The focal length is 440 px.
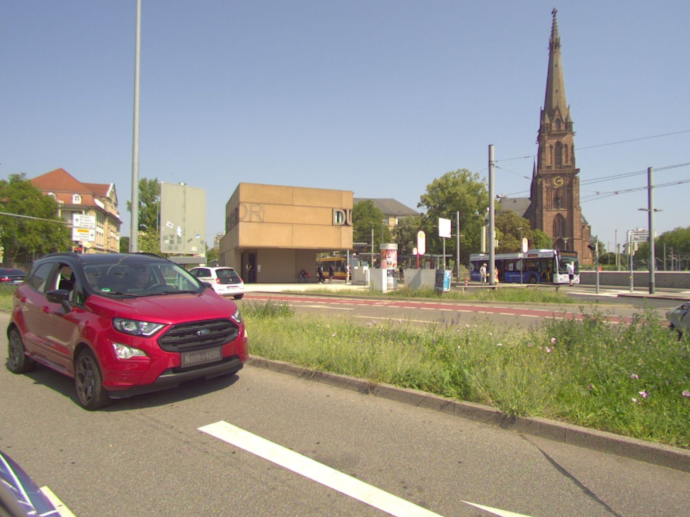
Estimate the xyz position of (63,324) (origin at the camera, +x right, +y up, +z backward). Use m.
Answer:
(-3.14, -0.72, -5.10)

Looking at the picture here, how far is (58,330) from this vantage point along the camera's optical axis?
5.02 meters

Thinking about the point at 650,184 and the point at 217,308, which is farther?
the point at 650,184

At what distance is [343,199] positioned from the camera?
36.4 metres

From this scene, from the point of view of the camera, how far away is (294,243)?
34916 mm

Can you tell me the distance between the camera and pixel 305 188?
35389 millimetres

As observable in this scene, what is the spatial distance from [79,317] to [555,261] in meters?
35.7

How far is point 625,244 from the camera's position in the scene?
91.0 feet

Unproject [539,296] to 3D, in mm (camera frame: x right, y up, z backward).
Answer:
(7531, -1414, -16874)

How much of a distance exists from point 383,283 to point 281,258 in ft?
58.3

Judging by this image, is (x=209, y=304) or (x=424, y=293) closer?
(x=209, y=304)

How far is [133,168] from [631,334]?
11957 millimetres

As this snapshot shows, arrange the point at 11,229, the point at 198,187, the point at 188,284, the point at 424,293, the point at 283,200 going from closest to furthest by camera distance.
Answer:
the point at 188,284 < the point at 198,187 < the point at 424,293 < the point at 283,200 < the point at 11,229

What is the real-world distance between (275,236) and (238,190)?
4.37 m

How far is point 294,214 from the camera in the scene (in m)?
35.0

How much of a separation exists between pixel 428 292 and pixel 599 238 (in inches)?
560

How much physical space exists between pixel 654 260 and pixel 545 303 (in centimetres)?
1311

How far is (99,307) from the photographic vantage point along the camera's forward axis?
4.83 meters

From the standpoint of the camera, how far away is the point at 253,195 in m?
34.0

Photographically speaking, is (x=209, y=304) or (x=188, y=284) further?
(x=188, y=284)

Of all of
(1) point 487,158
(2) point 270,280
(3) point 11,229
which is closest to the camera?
(1) point 487,158

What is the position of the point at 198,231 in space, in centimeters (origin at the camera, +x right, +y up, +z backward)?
(-364, 66, -1115)

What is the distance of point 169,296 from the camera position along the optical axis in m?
5.35
